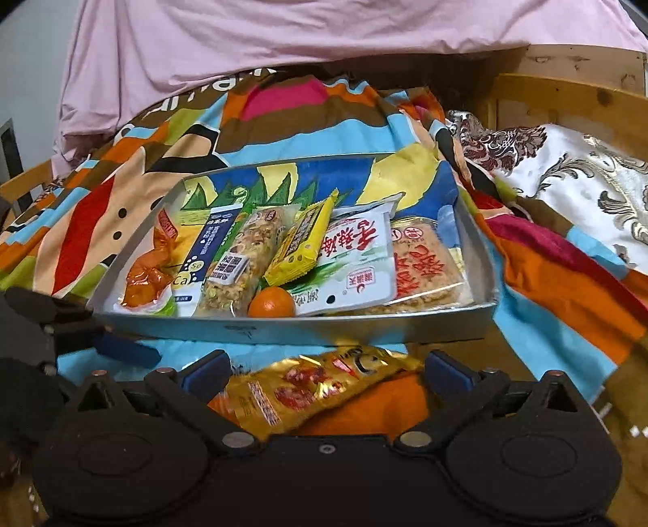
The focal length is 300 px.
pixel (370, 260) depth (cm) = 21.0
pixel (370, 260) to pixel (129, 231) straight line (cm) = 34.8
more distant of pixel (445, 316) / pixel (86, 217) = pixel (86, 217)
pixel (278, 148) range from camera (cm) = 41.2
